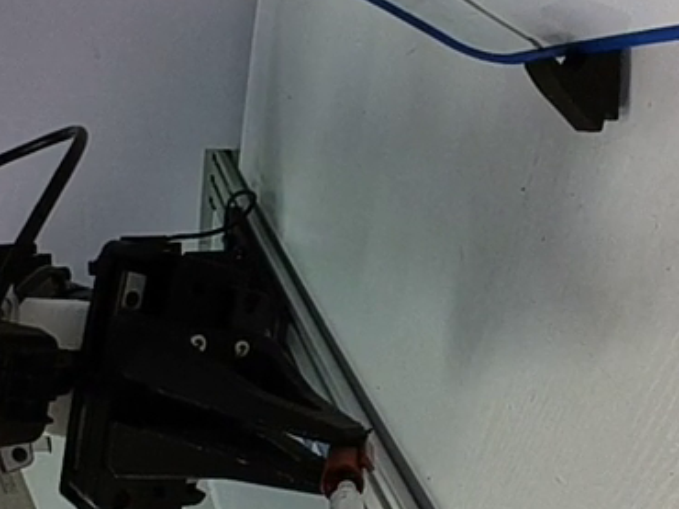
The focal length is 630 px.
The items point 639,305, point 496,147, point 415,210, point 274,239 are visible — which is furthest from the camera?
point 274,239

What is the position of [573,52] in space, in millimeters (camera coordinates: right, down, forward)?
(74, -64, 184)

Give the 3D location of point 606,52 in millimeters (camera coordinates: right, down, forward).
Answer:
(85, -64, 182)

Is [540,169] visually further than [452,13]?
Yes

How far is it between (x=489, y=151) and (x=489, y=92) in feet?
0.08

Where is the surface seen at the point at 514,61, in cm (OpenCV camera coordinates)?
(6.2, -6.8, 21.1)

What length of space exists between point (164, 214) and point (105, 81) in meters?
0.17

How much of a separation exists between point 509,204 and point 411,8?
9.3 cm

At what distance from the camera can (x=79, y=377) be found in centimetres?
20.4

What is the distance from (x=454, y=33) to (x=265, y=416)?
0.467 ft

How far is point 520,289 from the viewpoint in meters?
0.25

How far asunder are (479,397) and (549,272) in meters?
0.08

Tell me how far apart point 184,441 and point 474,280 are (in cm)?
15.1

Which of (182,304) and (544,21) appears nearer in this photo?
(544,21)

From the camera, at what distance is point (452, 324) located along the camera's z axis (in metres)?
0.30

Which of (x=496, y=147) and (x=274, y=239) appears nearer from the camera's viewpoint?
(x=496, y=147)

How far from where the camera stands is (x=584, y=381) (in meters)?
0.21

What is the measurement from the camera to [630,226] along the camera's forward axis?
19.1cm

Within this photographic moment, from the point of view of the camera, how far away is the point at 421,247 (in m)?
0.33

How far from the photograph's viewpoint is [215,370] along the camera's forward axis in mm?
187

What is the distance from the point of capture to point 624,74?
18.7cm

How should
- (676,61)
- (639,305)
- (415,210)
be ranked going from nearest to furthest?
(676,61) → (639,305) → (415,210)

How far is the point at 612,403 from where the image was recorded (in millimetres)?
202
